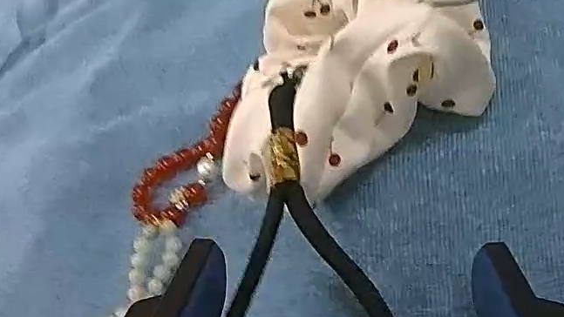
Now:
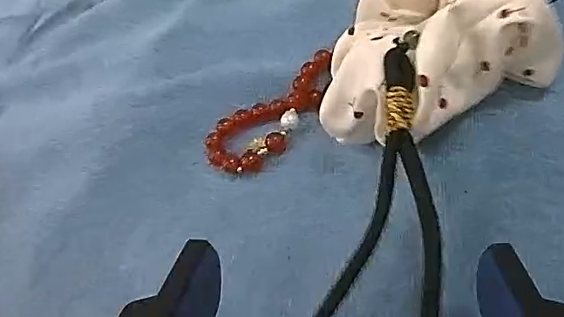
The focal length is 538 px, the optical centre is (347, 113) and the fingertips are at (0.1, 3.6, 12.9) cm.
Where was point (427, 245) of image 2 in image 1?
[363, 300]
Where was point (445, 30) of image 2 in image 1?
[325, 74]
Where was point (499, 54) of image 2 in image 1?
[399, 93]
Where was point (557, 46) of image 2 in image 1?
[482, 69]
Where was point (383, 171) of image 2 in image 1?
[261, 242]
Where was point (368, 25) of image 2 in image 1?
[274, 58]
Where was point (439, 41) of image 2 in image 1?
[319, 89]
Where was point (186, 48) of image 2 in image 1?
[121, 86]
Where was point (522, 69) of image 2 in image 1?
[441, 100]
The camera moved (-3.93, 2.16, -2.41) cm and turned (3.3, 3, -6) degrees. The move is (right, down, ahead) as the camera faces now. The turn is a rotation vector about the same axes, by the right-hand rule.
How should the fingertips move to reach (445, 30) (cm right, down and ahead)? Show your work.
Same point in image 1: (325, 74)
Lens distortion: small
With the camera's turn undone = (325, 74) rotated by (-3.3, -3, 6) degrees = (299, 101)
Parallax in x = 299 − 445 = -146 px
Pixels from centre = 299 − 347 = -48 px
Depth = (focal length × move right − pixels from centre × move ahead) ÷ parallax = (538 × (-3.93) − (-48) × (-2.41)) ÷ (-146) = (-2114.34 − 115.68) ÷ (-146) = -2230.02 ÷ (-146) = 15.3 cm
Right of the camera = (x − centre x) × depth ÷ focal length = (445 − 347) × 15.3 ÷ 538 = 2.8 cm
Down from the camera = (y − centre y) × depth ÷ focal length = (30 − 113) × 15.3 ÷ 538 = -2.4 cm
From the fingertips = (right, down, depth) − fingertips = (2.8, -2.4, 15.3) − (0.1, 3.6, 12.9) = (2.7, -6.0, 2.4) cm
Would the fingertips close on that exact spot? no
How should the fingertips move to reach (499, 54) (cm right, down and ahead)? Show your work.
Same point in image 1: (399, 93)
Lens distortion: small
With the camera's turn undone = (399, 93) rotated by (-3.3, -3, 6) degrees = (371, 128)
Parallax in x = 371 − 499 = -128 px
Pixels from centre = 371 − 347 = 24 px
Depth = (focal length × move right − pixels from centre × move ahead) ÷ parallax = (538 × (-3.93) − 24 × (-2.41)) ÷ (-128) = (-2114.34 − (-57.84)) ÷ (-128) = -2056.5 ÷ (-128) = 16.1 cm
Right of the camera ≈ 4.7 cm
Down from the camera ≈ -1.8 cm
From the fingertips = (right, down, depth) − fingertips = (4.7, -1.8, 16.1) − (0.1, 3.6, 12.9) = (4.6, -5.4, 3.2) cm
Would the fingertips close on that exact spot? no
